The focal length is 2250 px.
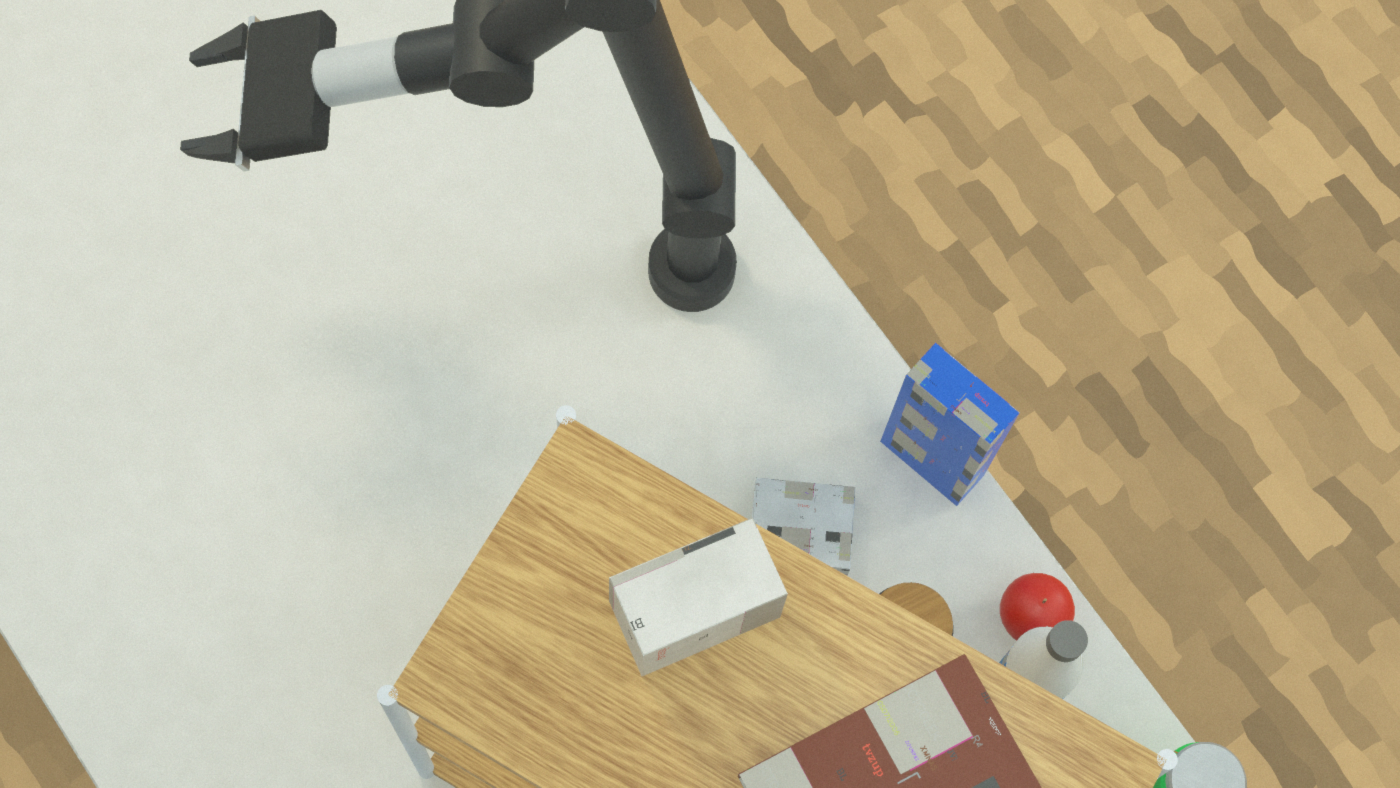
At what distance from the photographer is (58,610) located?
196.8cm

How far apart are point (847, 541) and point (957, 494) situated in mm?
108

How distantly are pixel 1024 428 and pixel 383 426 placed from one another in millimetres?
969

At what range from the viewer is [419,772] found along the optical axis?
6.251 ft

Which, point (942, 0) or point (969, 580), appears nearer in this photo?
point (969, 580)

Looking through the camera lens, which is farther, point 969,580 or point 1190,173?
point 1190,173

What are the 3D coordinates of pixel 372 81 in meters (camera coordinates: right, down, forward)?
(-0.245, -0.233, 1.682)

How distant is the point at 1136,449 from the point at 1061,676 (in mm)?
955

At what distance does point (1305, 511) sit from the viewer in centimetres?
270.3

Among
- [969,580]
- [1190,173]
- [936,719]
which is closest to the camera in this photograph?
[936,719]

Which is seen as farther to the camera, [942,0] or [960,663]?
[942,0]

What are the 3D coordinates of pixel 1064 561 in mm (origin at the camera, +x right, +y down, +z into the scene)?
(433, 199, 2673)

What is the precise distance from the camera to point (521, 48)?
5.299ft

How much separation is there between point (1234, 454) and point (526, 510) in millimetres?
1325

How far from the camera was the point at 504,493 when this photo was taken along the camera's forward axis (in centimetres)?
201.6

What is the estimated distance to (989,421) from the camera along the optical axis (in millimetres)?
1852

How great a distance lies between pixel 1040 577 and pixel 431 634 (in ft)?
1.955

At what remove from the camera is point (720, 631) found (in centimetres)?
157.9

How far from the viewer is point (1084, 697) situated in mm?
1977

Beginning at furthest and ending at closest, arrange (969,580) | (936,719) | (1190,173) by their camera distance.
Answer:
1. (1190,173)
2. (969,580)
3. (936,719)

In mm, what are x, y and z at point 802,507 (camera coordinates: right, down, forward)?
(91, 100, 1993)

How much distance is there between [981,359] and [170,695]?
1172mm

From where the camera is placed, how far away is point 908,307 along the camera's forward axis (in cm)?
276.6
